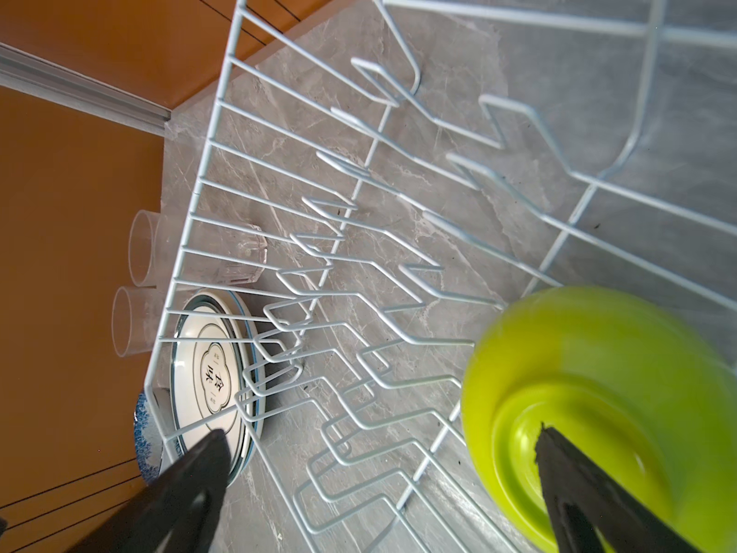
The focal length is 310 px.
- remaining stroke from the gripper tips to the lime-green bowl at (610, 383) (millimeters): 14
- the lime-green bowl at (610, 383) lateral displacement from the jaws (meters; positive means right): 0.078
